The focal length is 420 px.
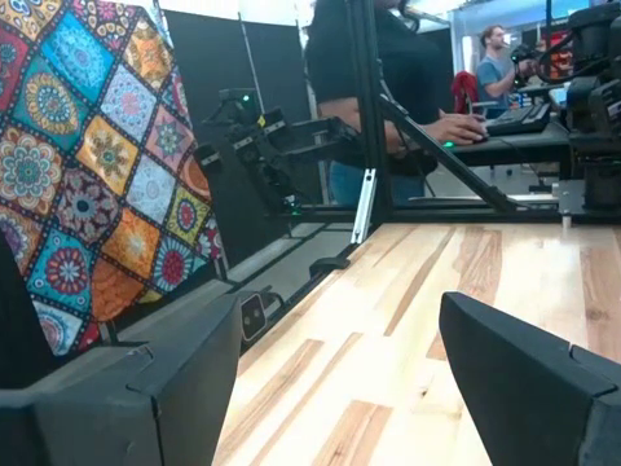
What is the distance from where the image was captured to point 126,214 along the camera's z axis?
6.999 feet

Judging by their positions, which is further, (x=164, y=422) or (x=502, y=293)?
(x=502, y=293)

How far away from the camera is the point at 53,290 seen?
180.1 centimetres

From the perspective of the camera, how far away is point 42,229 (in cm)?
177.1

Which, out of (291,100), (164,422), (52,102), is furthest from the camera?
(291,100)

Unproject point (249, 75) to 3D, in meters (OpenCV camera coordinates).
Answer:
(-0.450, -1.144, 3.049)

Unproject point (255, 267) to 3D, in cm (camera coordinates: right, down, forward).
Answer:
(-40.5, 25.1, 307.0)

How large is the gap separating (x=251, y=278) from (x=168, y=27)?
1.627m

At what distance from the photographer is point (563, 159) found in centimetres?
105.7

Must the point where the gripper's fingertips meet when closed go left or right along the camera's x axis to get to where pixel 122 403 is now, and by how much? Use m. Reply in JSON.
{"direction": "left", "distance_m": 0.031}

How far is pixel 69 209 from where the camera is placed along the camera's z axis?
1871 millimetres

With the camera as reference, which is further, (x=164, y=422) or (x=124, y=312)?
(x=124, y=312)

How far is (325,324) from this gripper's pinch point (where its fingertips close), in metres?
0.395

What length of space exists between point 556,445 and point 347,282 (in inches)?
20.91

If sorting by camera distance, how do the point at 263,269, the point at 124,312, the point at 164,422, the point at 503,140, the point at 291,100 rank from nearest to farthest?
1. the point at 164,422
2. the point at 503,140
3. the point at 124,312
4. the point at 263,269
5. the point at 291,100

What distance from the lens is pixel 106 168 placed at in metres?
2.047

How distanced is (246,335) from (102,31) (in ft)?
7.020

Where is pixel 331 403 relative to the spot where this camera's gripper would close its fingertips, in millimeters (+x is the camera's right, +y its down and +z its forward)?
(10, 128, 254)

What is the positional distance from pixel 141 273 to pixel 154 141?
0.731 metres

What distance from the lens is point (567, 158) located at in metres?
1.051

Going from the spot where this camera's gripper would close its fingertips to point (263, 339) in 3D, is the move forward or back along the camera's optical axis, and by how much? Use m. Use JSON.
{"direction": "forward", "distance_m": 0.371}

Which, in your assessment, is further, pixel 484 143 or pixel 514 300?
pixel 484 143

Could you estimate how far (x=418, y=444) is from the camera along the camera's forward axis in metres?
0.306

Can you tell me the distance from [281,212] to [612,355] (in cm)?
67.8

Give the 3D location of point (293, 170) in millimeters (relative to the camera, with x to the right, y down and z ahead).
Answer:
(-38, -135, 907)

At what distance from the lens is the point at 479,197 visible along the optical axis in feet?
2.381

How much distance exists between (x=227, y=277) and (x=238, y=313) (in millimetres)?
2818
